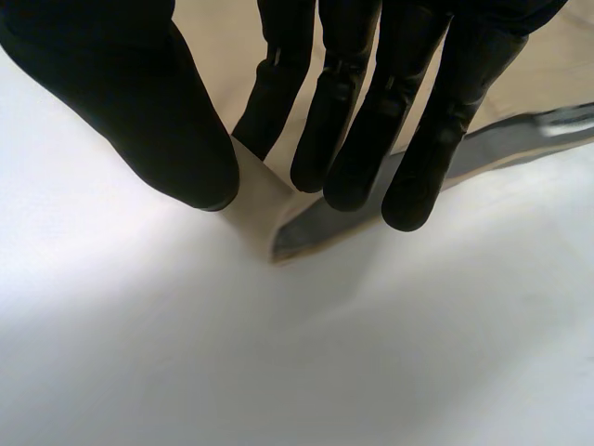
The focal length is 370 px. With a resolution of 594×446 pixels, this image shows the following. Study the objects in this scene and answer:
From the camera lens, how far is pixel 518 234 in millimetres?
215

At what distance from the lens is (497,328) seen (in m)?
0.192

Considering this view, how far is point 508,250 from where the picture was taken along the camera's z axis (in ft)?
0.686

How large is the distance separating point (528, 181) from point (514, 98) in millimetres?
65

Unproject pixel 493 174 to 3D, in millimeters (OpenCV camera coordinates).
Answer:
(125, -29, 228)

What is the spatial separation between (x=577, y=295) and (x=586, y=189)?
0.260 feet

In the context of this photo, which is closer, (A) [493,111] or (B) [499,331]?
(B) [499,331]

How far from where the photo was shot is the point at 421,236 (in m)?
0.204

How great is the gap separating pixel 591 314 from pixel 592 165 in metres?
0.109

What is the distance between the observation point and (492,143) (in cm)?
23.6

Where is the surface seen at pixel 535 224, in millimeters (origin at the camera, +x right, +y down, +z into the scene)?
(147, 3, 221)

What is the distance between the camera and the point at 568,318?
0.658ft

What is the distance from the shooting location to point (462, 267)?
0.200 m

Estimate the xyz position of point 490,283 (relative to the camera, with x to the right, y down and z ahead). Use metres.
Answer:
(0.108, 0.035, 0.199)

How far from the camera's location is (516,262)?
0.207m

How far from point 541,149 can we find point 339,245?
6.33 inches

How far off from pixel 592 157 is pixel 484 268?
13.5 centimetres

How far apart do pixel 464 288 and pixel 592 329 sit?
7.7 cm

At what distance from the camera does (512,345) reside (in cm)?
19.1
